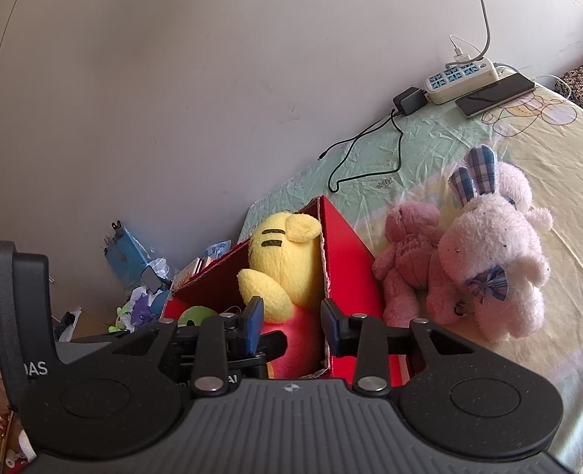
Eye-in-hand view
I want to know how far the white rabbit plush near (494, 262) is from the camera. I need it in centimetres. 16.0cm
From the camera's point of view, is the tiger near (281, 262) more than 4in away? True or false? True
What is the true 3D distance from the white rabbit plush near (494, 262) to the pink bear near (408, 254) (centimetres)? 11.2cm
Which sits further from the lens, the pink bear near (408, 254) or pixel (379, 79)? Pixel (379, 79)
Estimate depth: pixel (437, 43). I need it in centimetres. 45.9cm
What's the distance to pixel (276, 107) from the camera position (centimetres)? 61.3cm
